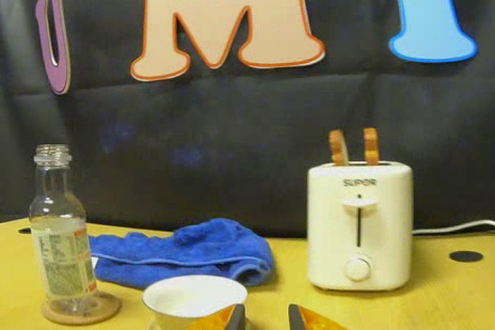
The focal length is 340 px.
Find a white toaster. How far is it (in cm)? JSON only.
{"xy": [357, 192], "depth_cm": 36.7}
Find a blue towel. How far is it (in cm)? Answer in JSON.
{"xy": [214, 246], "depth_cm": 46.2}
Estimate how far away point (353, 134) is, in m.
0.59
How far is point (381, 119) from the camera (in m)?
0.57
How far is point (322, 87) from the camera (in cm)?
58.5
